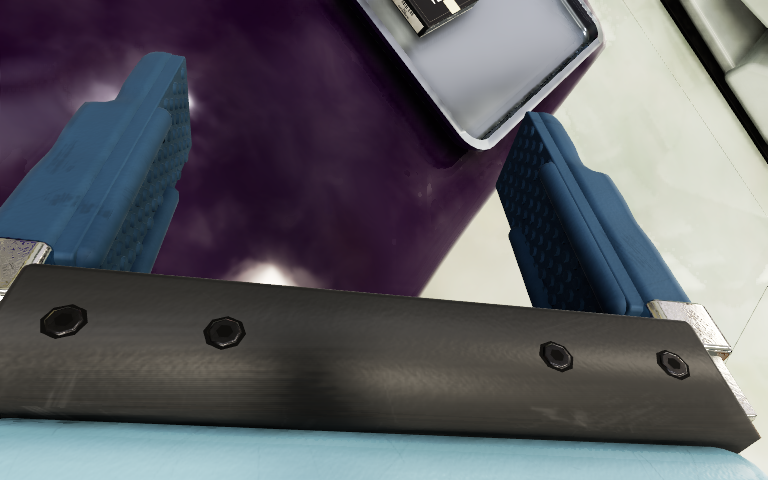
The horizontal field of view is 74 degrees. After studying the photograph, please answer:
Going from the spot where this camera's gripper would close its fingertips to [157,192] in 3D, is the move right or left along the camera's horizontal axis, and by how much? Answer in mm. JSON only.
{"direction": "left", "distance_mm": 45}

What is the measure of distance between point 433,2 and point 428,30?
0.027 meters

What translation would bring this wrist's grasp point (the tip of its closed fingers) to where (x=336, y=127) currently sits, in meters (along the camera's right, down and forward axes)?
(-0.027, -0.048, 0.217)

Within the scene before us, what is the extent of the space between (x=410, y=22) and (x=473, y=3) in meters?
0.080

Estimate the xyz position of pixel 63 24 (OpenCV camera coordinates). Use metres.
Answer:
(-0.177, -0.119, 0.280)

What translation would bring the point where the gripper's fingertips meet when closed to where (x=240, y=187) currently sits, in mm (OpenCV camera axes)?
(-79, 1, 157)

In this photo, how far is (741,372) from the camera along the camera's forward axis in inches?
49.29

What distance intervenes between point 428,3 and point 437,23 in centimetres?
1.9

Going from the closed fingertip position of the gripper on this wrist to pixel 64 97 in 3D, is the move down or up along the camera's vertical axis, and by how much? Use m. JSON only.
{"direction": "up", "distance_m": 0.043}

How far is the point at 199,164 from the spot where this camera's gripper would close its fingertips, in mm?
179

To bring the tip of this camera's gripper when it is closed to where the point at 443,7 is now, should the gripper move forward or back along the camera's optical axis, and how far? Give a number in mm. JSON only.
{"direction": "forward", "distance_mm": 295}

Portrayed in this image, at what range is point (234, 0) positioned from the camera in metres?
0.351

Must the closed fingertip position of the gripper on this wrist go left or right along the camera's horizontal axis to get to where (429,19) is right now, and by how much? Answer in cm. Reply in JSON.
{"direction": "right", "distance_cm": 4.6}

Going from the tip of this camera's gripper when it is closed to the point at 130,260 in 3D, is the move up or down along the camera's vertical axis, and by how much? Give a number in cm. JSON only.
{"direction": "down", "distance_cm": 3.7}

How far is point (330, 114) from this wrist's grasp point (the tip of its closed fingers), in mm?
227

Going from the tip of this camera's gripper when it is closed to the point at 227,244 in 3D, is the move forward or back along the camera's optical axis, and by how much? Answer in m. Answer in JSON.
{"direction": "forward", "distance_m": 0.144}

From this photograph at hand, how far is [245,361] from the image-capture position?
0.192 ft

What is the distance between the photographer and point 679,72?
1.381 m

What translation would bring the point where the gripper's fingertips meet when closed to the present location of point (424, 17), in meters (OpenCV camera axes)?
(0.042, -0.154, 0.277)

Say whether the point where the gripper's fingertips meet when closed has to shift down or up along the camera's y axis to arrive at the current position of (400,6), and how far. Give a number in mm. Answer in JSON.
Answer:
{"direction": "up", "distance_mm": 166}
